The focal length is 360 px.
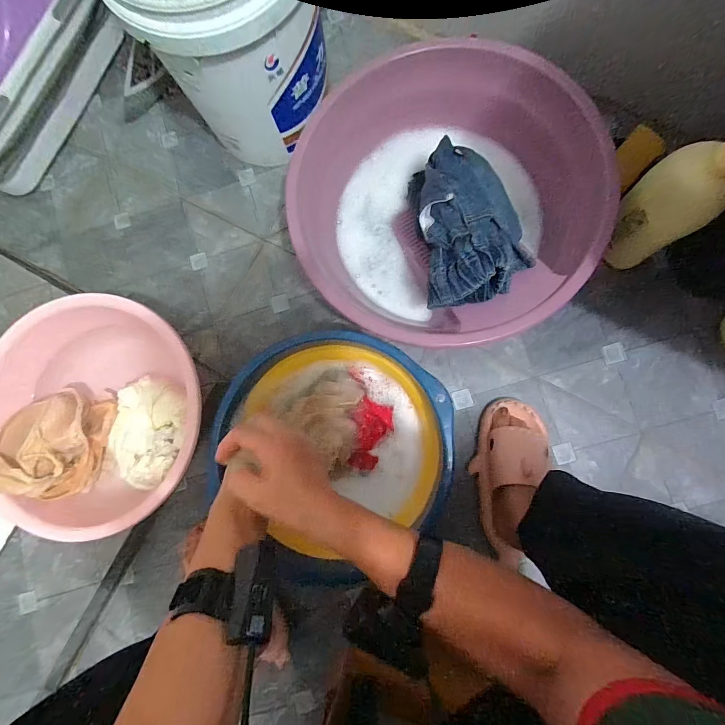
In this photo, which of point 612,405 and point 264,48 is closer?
point 264,48

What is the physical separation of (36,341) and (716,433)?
1163mm

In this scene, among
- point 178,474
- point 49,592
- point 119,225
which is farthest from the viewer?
point 119,225

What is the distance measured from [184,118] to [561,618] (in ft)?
3.47

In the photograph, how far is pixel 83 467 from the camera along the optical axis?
0.58m

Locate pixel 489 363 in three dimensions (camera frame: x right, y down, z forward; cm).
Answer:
(24.6, 0.1, 69.3)

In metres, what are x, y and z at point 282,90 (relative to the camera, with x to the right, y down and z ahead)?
(-0.132, -0.450, 0.590)

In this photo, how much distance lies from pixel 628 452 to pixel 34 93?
131.9 centimetres

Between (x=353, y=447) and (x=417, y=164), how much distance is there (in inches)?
21.12

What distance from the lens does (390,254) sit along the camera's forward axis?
0.66 m

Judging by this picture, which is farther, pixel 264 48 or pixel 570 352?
pixel 570 352

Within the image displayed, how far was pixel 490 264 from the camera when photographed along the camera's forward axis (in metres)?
0.47

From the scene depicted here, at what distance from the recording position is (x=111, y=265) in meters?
0.74

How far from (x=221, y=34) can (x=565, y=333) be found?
718 mm

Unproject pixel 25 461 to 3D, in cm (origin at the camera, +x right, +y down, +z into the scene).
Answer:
(-48.7, 14.3, 51.5)

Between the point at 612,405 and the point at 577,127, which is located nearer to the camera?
the point at 577,127

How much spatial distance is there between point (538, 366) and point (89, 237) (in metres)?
0.95

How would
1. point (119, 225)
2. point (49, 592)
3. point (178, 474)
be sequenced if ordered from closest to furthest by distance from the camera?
point (178, 474), point (49, 592), point (119, 225)

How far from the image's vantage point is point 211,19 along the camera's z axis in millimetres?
488

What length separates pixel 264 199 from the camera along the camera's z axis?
0.75 metres

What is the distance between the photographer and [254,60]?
53.2 centimetres

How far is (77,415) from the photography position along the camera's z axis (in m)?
0.57

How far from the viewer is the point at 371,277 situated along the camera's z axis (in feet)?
2.16
